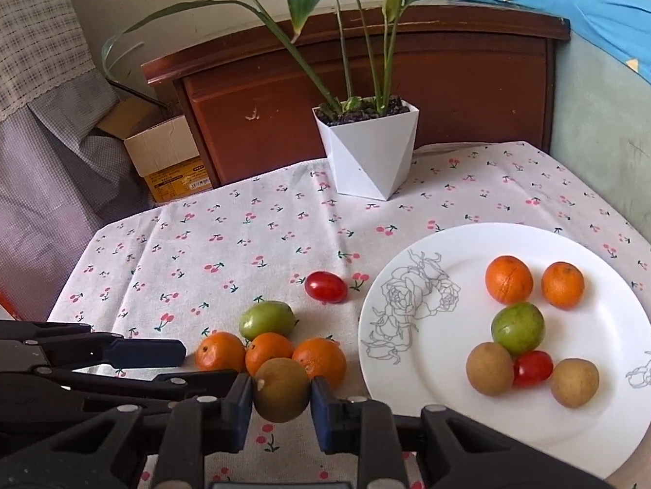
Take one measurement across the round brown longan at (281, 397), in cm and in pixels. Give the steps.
Physical size ≈ 2.6 cm
Edges: (281, 357), (281, 423)
Size in pixels = 423 - 357 = 66 px
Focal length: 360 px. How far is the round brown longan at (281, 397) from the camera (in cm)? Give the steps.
Depth = focal length · physical size / size in pixels = 360 · 2.6 / 66 = 14.2 cm
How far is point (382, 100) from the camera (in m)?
0.282
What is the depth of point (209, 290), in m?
0.292
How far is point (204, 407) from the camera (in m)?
0.098
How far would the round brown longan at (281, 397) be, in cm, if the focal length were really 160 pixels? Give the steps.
Depth = focal length · physical size / size in pixels = 160 · 2.6 / 66 = 6.3 cm
